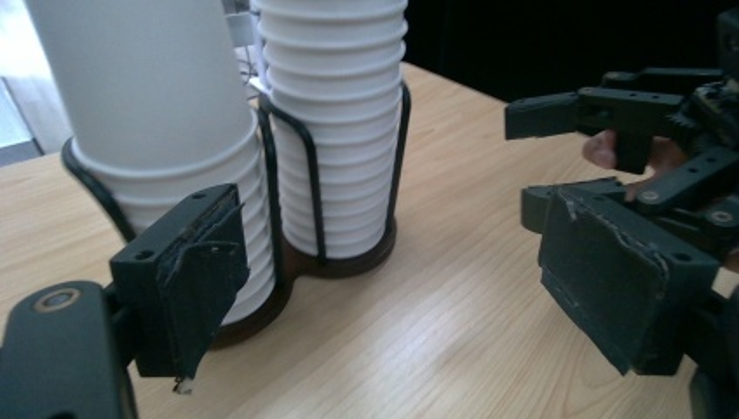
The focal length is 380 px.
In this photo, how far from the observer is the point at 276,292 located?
26.7cm

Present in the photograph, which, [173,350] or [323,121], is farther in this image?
[323,121]

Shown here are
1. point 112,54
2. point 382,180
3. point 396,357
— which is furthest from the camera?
point 382,180

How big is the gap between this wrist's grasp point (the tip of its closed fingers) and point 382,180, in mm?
164

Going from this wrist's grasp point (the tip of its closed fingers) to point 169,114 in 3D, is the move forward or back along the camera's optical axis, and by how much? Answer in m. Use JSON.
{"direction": "forward", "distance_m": 0.049}

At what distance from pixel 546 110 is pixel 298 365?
0.218 meters

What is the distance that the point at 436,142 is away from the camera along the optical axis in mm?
465

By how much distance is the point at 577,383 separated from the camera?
24.0 cm

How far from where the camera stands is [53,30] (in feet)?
0.450

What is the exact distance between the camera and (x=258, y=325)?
251 millimetres

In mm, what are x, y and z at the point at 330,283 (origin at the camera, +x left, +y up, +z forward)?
(30, -57, 291)

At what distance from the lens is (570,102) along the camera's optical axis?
215 mm

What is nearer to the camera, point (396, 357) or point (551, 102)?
point (551, 102)

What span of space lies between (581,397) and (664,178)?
0.151 m

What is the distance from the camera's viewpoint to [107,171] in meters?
0.164

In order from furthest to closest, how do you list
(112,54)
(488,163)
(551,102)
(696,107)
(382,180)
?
(488,163), (382,180), (551,102), (696,107), (112,54)

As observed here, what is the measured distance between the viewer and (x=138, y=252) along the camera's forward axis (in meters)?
0.068

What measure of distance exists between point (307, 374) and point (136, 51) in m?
0.194

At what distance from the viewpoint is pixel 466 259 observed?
31.8cm

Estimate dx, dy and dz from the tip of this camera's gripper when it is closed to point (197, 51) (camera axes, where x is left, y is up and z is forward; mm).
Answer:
(76, 61, 49)

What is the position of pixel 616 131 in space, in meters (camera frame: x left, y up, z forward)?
(-0.139, 0.044, 0.211)

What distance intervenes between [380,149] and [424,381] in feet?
0.492

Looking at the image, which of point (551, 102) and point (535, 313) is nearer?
point (551, 102)

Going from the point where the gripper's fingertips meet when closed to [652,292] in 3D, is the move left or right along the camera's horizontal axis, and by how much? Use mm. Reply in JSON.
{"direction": "right", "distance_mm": 45}

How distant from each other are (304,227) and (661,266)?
236mm

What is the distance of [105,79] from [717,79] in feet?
0.922

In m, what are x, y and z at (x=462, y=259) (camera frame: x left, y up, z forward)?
(-0.078, -0.042, 0.317)
